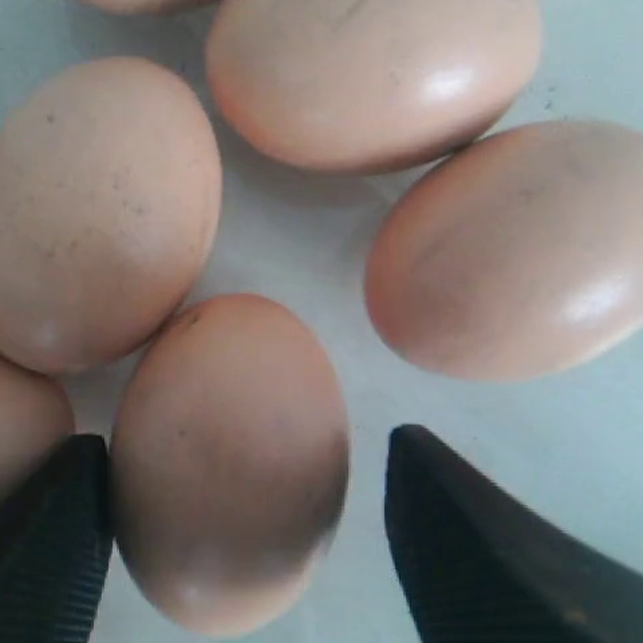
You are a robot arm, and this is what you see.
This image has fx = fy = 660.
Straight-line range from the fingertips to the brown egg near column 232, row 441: 2.2 centimetres.
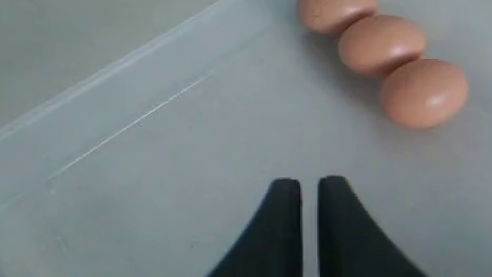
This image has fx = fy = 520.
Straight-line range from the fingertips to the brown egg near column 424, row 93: 21.0 centimetres.
